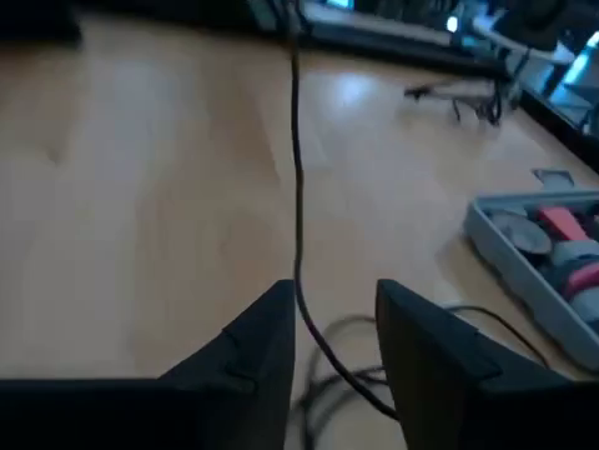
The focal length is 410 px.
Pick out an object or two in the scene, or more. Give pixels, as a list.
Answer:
- wire (297, 188)

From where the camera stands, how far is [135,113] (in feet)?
0.947

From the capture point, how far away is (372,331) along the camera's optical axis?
19.8cm

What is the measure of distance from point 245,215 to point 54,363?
120mm

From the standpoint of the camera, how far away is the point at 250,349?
0.216 feet

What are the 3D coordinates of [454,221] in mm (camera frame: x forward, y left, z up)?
(284, -109, 2)

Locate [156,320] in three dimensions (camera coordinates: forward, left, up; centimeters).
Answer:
(17.4, 6.2, -4.1)

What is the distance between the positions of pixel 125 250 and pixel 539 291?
0.717ft

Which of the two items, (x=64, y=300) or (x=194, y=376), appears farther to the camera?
(x=64, y=300)

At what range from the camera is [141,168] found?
0.246 m

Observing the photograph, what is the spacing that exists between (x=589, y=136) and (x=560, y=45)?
1.355 metres

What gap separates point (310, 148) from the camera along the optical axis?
1.017ft

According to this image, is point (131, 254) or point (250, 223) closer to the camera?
point (131, 254)

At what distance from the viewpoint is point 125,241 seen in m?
0.202

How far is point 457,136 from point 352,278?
0.240 meters

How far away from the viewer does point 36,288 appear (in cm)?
17.2

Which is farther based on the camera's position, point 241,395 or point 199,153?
point 199,153

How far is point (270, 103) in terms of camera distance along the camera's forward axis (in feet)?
1.144
